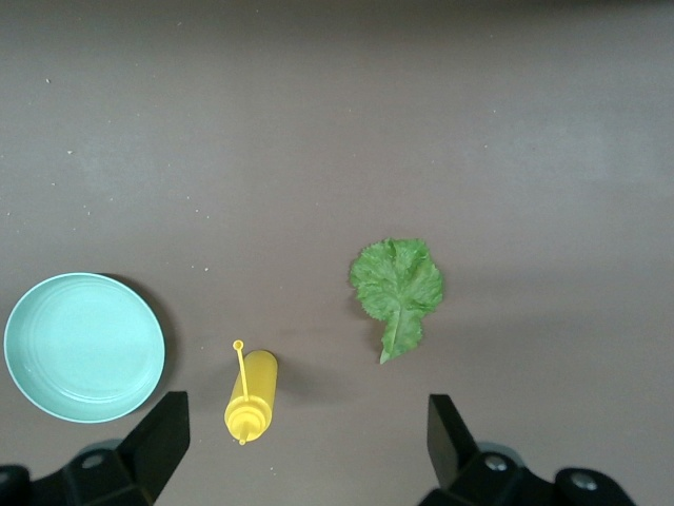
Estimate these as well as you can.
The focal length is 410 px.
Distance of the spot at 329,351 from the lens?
55.7 centimeters
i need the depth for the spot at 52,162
51.1 centimeters
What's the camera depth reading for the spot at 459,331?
56.2 centimeters
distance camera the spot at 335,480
58.1 centimeters
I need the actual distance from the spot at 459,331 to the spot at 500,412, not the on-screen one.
13.7 centimeters
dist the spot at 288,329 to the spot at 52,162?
36.8 centimeters
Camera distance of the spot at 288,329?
55.0 centimeters
